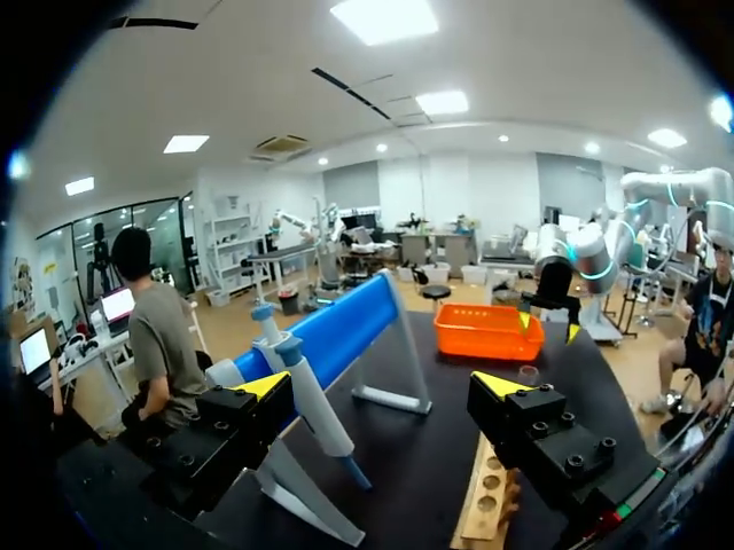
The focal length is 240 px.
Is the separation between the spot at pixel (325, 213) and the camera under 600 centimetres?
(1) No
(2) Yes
2
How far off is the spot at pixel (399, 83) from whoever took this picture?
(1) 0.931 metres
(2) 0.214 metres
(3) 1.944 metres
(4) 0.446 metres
3
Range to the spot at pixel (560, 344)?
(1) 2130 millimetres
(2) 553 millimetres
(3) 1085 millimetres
2
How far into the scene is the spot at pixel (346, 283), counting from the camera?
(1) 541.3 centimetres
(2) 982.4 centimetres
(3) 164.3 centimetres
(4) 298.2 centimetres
4
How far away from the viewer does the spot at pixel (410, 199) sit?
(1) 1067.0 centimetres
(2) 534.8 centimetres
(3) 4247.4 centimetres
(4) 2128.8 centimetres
2
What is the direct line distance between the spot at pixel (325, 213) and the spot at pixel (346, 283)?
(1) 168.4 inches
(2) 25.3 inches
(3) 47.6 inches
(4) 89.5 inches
3
